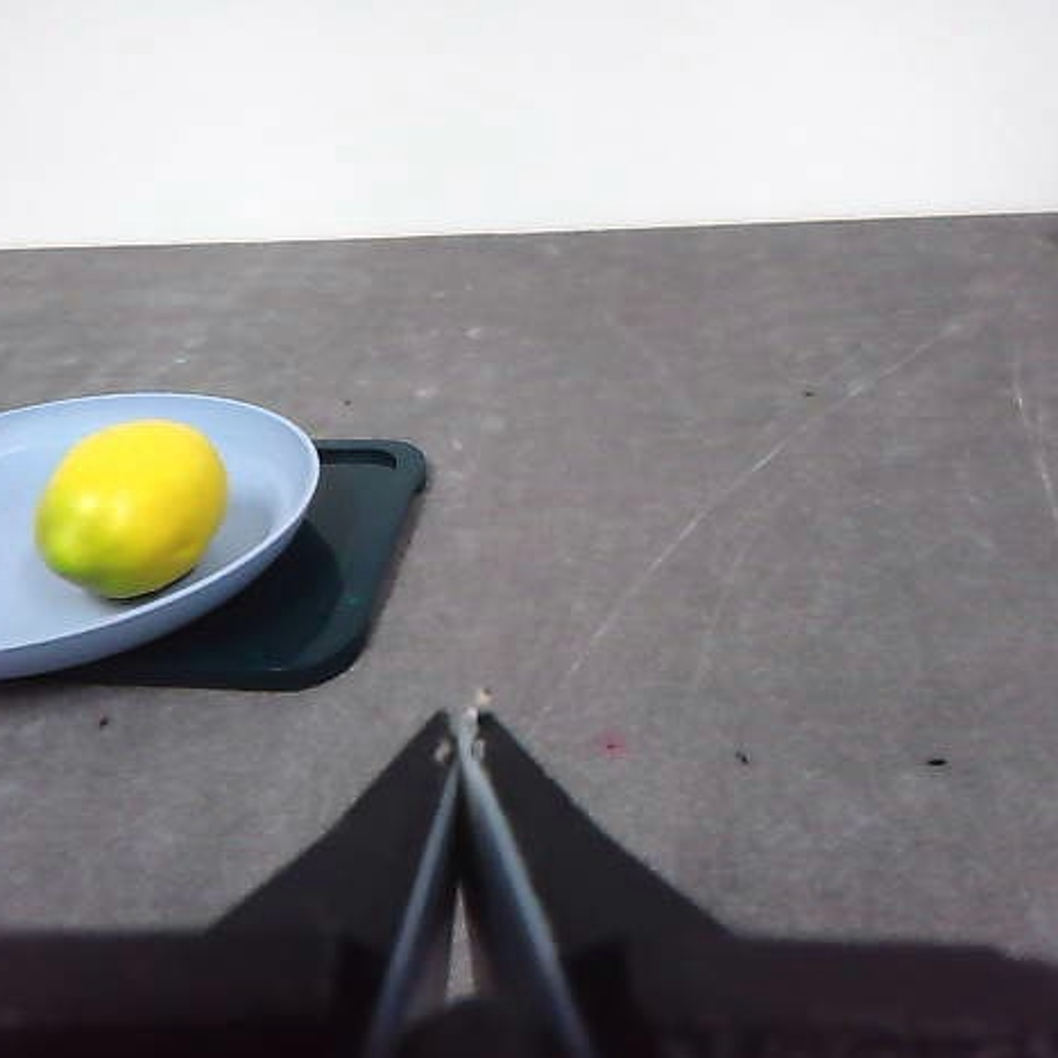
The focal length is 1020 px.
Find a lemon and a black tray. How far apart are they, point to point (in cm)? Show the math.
Lemon: pixel (134, 499), depth ~ 34.0 cm
Black tray: pixel (295, 628), depth ~ 35.2 cm
Gap in the image plane ~ 6.8 cm
Depth gap = 35.2 - 34.0 = 1.2 cm
Straight-line distance = sqrt(gap in the image plane**2 + depth gap**2) = sqrt(6.8**2 + 1.2**2) = 6.9 cm
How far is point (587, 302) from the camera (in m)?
0.625
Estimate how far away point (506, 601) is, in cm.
36.7
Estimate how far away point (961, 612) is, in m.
0.343
